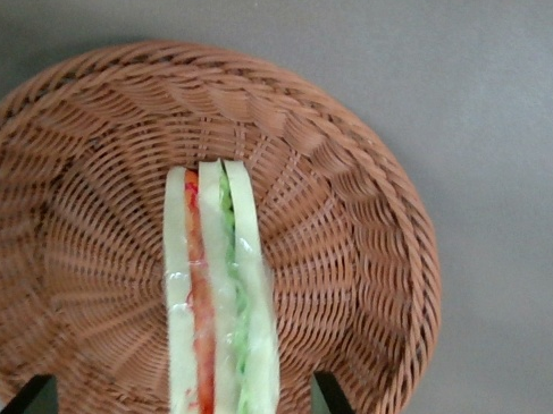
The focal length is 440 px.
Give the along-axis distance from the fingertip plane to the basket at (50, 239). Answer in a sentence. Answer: Along where the gripper points, the separation between its tips and the basket is 137 mm.
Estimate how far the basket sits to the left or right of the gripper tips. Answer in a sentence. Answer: The arm's lateral step to align the jaws with the basket is 118 mm left.
